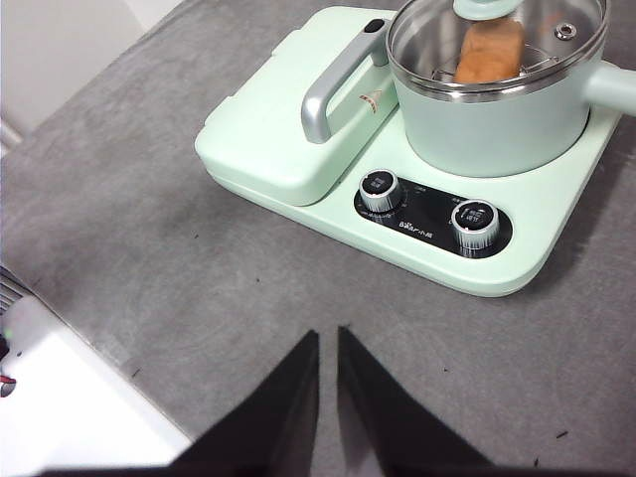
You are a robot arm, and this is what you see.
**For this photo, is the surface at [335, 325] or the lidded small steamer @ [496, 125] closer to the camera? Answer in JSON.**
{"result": "lidded small steamer @ [496, 125]"}

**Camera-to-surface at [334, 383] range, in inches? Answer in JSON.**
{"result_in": 14.4}

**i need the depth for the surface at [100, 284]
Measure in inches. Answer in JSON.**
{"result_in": 20.1}

